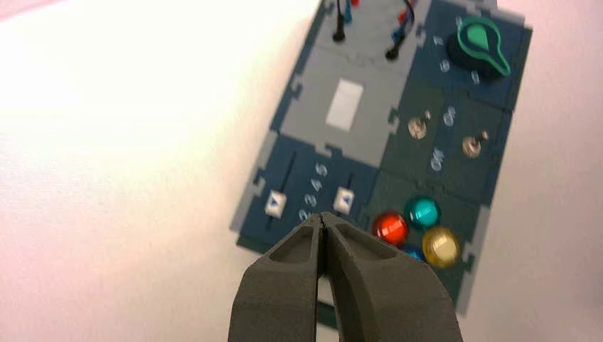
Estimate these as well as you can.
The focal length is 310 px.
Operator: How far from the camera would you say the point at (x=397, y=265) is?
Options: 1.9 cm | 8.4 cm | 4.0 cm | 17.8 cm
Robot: 8.4 cm
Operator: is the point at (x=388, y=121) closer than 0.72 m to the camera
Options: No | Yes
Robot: Yes
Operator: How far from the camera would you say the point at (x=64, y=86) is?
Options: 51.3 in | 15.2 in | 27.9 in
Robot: 15.2 in
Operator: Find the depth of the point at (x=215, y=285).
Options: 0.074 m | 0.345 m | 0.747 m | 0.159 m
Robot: 0.345 m
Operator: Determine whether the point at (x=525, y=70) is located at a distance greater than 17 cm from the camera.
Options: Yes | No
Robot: Yes
